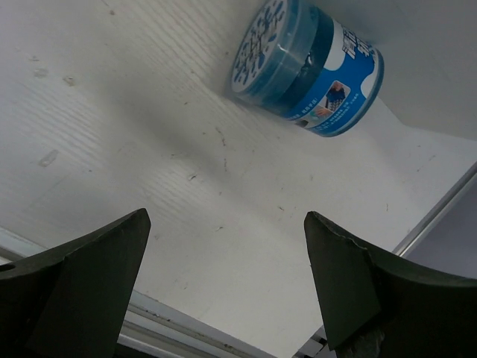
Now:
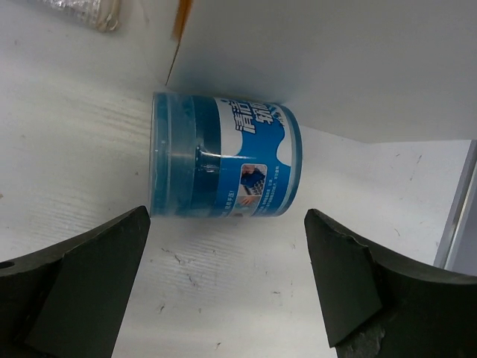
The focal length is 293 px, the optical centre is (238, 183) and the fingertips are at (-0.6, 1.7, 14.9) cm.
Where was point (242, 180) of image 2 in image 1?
[328, 93]
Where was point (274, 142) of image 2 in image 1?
[364, 73]
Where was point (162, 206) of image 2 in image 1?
[258, 89]
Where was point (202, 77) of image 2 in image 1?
out of view
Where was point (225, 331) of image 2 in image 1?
[230, 219]
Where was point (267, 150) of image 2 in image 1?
[356, 77]
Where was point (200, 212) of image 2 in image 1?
[275, 109]
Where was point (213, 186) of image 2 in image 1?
[304, 89]
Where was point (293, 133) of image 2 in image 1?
[378, 73]
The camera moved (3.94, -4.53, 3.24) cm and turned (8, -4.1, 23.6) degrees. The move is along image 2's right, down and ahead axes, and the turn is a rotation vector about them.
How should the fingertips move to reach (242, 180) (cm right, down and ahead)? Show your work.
Match in image 1: (328, 93)
Lens distortion: small
With the camera's turn undone = (328, 93) rotated by (-8, 4.1, -23.6) degrees = (312, 102)
Shift in y = 102 − 180 = -78 px
Pixels from centre = 102 − 183 = -81 px
Depth = (focal length × move down − pixels from centre × move ahead) / shift = (293 × (-4.53) − (-81) × 3.24) / (-78) = (-1327.29 − (-262.44)) / (-78) = -1064.85 / (-78) = 13.7 cm
Right of the camera = (x − centre x) × depth / focal length = (242 − 238) × 13.7 / 293 = 0.2 cm
Down from the camera = (y − centre y) × depth / focal length = (180 − 183) × 13.7 / 293 = -0.1 cm
From the fingertips = (right, down, depth) − fingertips = (0.2, -0.1, 13.7) − (-0.6, 1.7, 14.9) = (0.8, -1.8, -1.2) cm
Would the fingertips close on that exact spot? no
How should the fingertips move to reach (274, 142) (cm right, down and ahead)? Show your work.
Match in image 1: (364, 73)
Lens distortion: small
With the camera's turn undone = (364, 73) rotated by (-8, 4.1, -23.6) degrees = (336, 71)
Shift in y = 71 − 142 = -71 px
Pixels from centre = 71 − 183 = -112 px
Depth = (focal length × move down − pixels from centre × move ahead) / shift = (293 × (-4.53) − (-112) × 3.24) / (-71) = (-1327.29 − (-362.88)) / (-71) = -964.41 / (-71) = 13.6 cm
Right of the camera = (x − centre x) × depth / focal length = (274 − 238) × 13.6 / 293 = 1.7 cm
Down from the camera = (y − centre y) × depth / focal length = (142 − 183) × 13.6 / 293 = -1.9 cm
From the fingertips = (right, down, depth) − fingertips = (1.7, -1.9, 13.6) − (-0.6, 1.7, 14.9) = (2.3, -3.6, -1.3) cm
Would the fingertips close on that exact spot? no
